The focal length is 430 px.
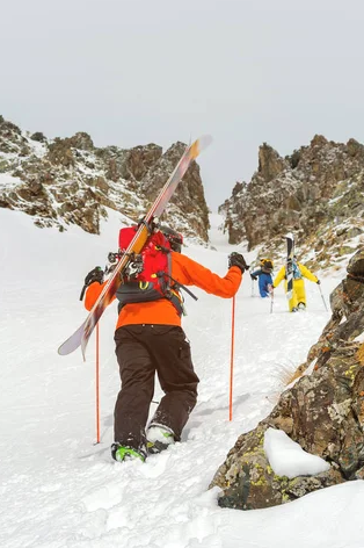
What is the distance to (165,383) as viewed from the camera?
4545mm

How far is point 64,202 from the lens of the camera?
39.8 metres

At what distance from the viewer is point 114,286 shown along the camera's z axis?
15.5 ft

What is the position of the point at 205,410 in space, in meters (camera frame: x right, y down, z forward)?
(0.28, 1.60, 5.14)

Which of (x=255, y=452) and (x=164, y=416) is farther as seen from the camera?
(x=164, y=416)

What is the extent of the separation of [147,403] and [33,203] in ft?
112

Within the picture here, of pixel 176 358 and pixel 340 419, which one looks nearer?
pixel 340 419

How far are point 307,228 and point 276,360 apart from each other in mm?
36317

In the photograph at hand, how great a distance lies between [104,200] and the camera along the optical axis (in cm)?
6208

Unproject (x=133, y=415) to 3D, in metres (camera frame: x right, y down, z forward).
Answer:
(-0.43, 1.26, 3.90)

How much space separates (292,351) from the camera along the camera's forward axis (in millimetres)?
7475

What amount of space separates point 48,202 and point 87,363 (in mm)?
30423

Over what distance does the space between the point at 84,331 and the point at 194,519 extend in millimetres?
2646

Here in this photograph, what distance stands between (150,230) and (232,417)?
2.22m

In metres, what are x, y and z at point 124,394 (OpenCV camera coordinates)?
(-0.54, 1.13, 4.11)

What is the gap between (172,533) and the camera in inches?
95.3

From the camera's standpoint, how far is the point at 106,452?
13.6 ft

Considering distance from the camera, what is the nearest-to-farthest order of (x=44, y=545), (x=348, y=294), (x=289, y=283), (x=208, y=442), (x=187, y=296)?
(x=44, y=545)
(x=208, y=442)
(x=348, y=294)
(x=289, y=283)
(x=187, y=296)

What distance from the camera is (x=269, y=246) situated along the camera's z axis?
55.8 m

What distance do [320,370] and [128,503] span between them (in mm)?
1561

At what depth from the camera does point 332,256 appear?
24660 mm

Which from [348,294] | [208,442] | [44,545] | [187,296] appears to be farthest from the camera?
[187,296]
